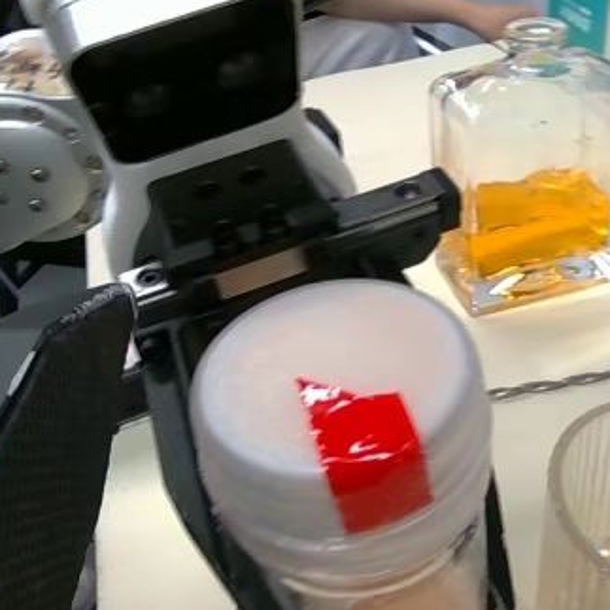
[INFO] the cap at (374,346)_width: 35mm
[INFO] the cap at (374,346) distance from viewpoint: 92mm
